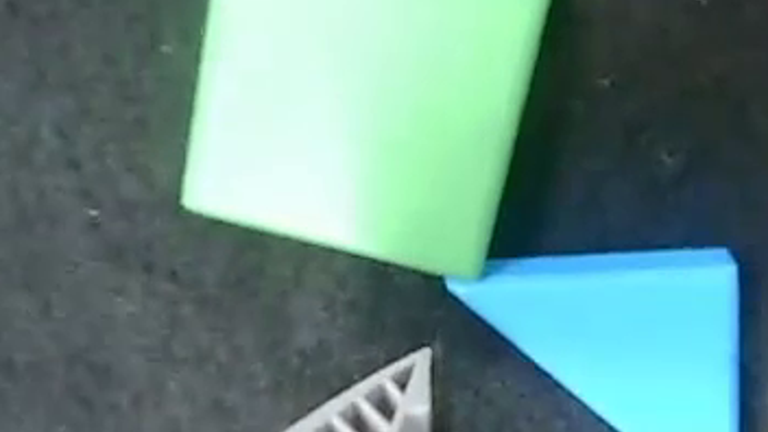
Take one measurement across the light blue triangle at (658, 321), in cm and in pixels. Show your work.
Actual span ~ 2.4 cm
Endpoints: (590, 404), (721, 246)
Span in pixels = sqrt((721 - 590)**2 + (404 - 246)**2) = 205 px
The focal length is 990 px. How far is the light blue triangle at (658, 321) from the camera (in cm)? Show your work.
Depth = focal length * actual span / span in pixels = 990 * 2.4 / 205 = 11.6 cm
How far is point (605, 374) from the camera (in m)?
0.117
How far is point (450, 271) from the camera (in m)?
0.112
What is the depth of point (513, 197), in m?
0.119
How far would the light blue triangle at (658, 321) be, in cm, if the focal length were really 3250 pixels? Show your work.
Depth = focal length * actual span / span in pixels = 3250 * 2.4 / 205 = 38.0 cm
